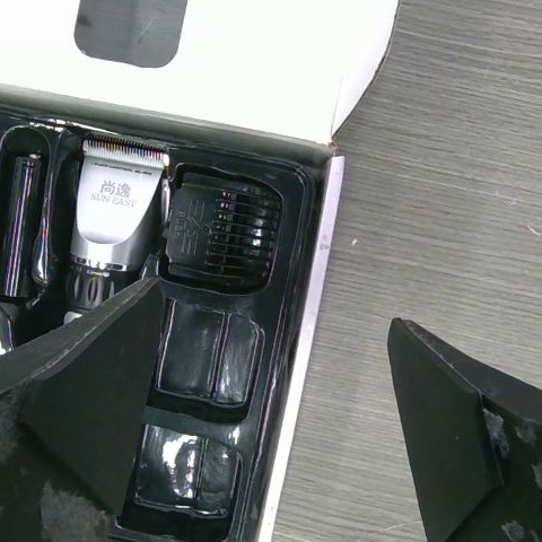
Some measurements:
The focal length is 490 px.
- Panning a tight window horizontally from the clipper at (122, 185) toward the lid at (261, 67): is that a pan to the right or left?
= right
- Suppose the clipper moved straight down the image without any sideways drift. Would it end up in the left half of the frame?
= yes
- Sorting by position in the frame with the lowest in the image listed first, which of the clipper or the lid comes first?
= the clipper
